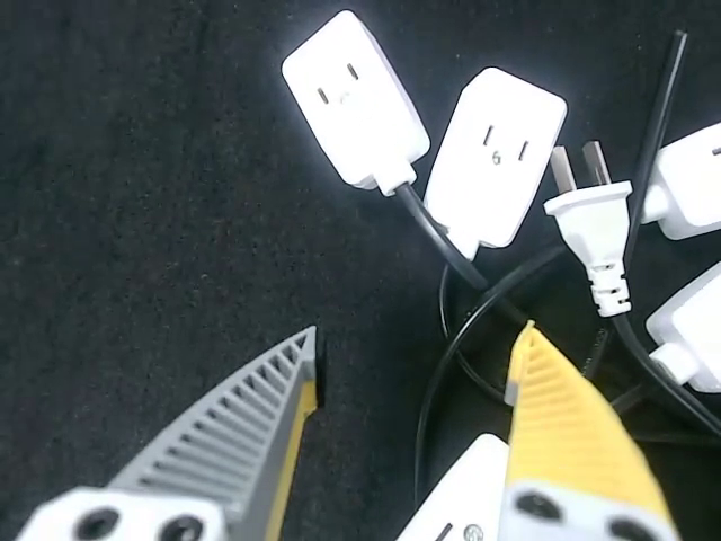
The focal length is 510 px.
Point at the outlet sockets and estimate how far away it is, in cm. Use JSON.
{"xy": [352, 103], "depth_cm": 15.7}
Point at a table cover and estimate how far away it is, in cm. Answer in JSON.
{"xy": [135, 169], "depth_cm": 17.5}
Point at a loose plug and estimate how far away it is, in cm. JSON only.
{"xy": [593, 220], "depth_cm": 14.9}
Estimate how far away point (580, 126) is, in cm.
17.6
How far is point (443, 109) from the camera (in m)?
0.18
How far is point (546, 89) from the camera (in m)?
0.18
